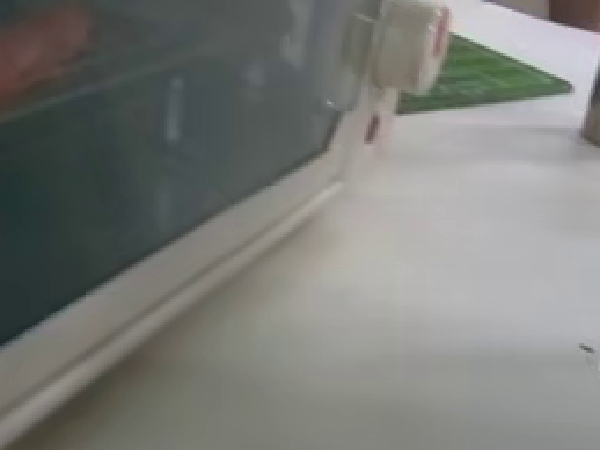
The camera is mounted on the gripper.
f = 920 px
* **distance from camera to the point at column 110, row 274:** 0.240 metres
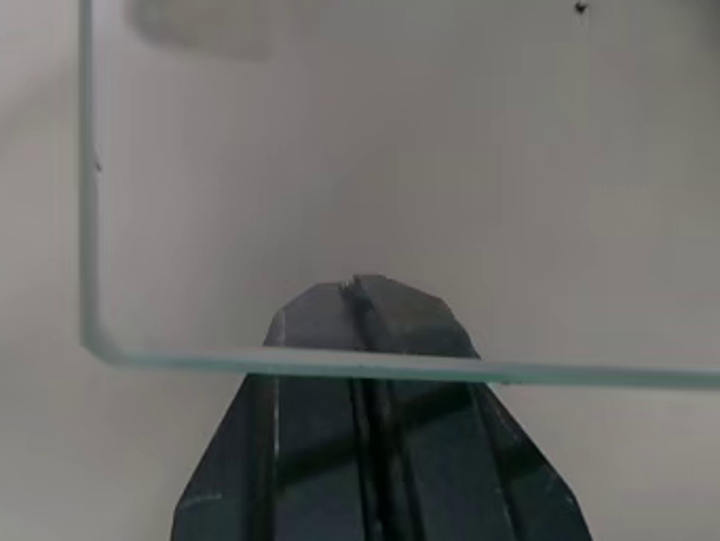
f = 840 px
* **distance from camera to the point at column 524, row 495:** 0.067 metres
